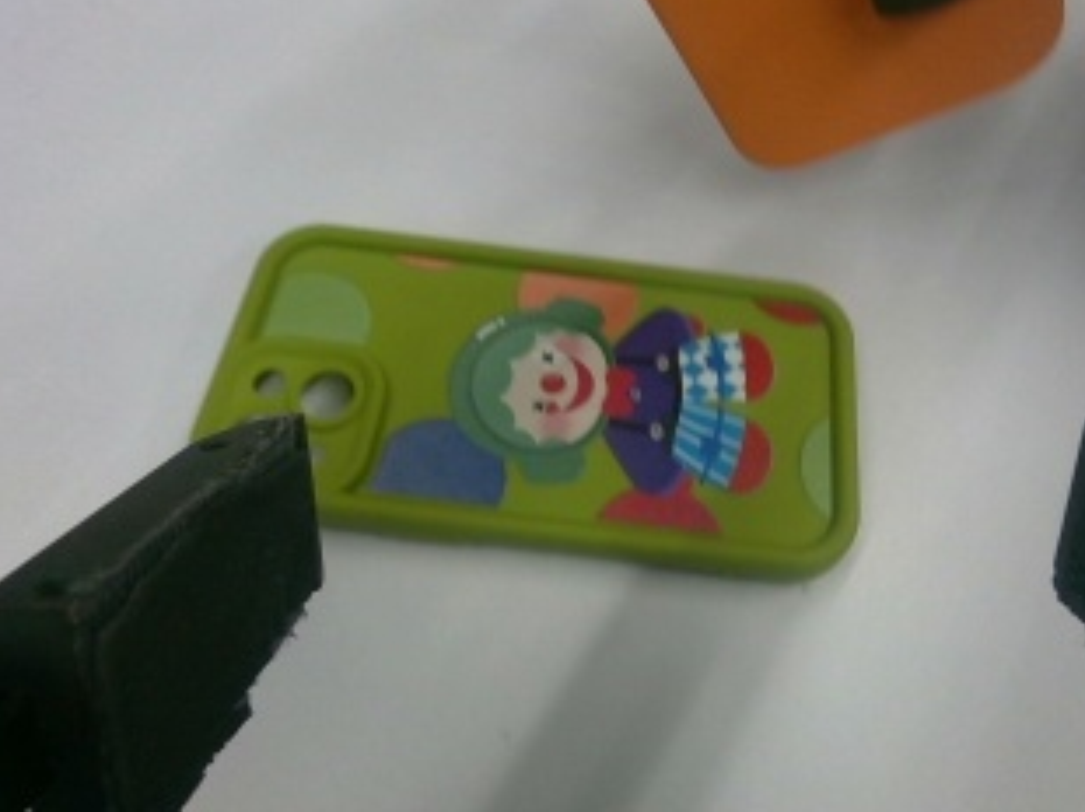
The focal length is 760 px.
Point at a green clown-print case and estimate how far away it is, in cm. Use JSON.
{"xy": [561, 400], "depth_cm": 17.9}
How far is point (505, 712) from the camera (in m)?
0.160
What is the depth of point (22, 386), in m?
0.185
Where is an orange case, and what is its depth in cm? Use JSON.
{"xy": [817, 71], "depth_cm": 16.9}
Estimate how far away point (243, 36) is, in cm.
23.9
